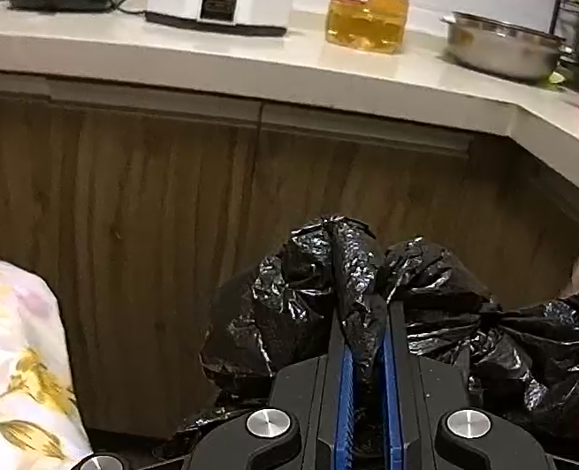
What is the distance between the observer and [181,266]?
2.546 ft

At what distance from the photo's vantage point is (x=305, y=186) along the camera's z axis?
0.73 m

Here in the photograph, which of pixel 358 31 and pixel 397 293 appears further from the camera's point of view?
pixel 358 31

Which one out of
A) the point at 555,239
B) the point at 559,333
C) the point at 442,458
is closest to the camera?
the point at 442,458

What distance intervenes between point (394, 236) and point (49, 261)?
0.52 meters

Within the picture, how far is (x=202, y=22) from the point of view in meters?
0.83

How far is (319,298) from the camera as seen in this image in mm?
118

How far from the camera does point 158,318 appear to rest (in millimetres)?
815

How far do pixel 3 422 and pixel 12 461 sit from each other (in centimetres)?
3.0

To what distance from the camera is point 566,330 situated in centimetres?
12.0

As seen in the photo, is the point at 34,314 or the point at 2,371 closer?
the point at 2,371

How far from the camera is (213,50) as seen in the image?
2.125 ft

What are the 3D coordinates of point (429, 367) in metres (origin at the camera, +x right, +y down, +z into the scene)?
(0.025, 0.025, 0.095)

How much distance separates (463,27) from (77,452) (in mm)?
1010

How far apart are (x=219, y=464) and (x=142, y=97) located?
2.152 feet

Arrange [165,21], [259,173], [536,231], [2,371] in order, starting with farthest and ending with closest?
[165,21] > [259,173] > [536,231] > [2,371]

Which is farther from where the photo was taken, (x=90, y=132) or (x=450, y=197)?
(x=450, y=197)

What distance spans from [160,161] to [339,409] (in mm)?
659

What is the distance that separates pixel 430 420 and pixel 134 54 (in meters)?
0.64

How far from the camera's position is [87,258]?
0.77 m

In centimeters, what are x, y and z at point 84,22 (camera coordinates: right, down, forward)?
(-34.6, -33.4, 78.7)

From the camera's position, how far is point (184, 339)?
0.83 m

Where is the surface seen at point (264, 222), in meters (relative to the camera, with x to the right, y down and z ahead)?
(-0.035, -0.018, 0.753)
